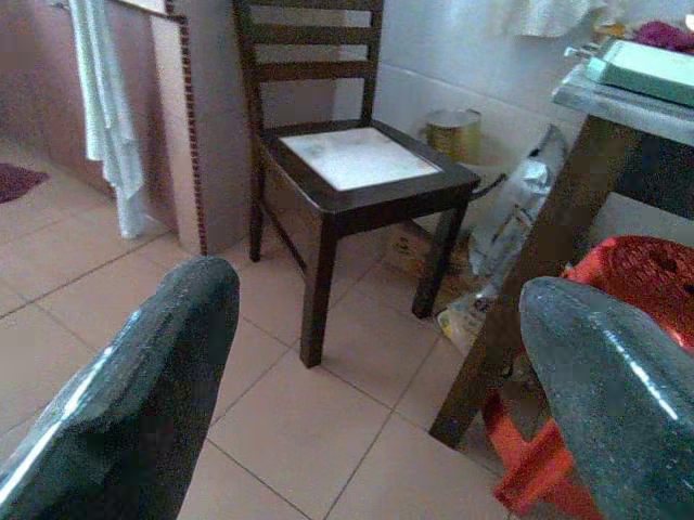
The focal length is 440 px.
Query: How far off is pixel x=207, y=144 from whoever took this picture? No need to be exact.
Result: 1044 millimetres
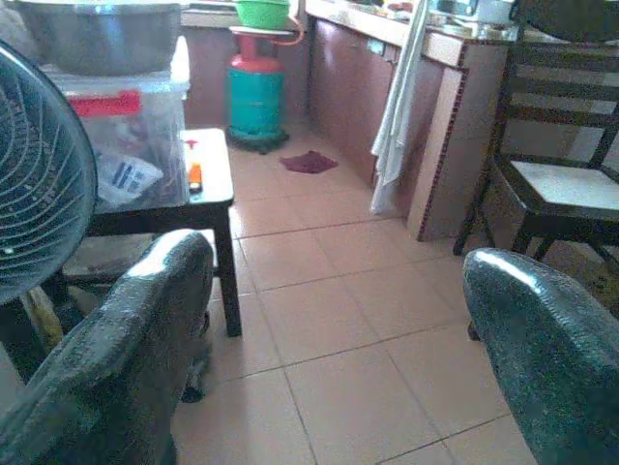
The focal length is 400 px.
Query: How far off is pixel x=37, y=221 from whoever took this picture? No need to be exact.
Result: 346 millimetres
